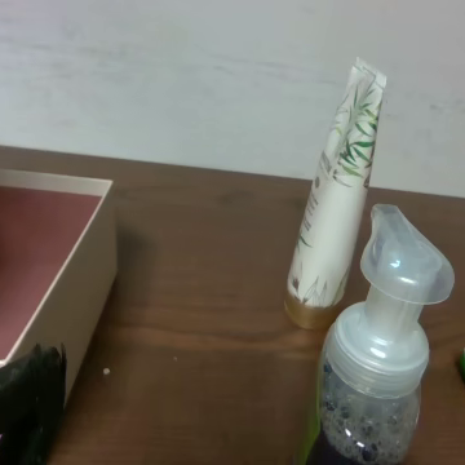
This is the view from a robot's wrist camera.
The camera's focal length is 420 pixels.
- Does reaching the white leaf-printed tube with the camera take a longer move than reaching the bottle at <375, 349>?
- yes
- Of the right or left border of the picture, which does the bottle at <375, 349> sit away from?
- left
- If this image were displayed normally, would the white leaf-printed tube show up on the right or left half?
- right
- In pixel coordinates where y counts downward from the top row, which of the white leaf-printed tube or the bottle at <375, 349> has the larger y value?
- the bottle
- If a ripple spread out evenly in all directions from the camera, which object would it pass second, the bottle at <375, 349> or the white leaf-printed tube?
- the white leaf-printed tube
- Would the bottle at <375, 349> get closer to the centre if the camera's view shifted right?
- yes
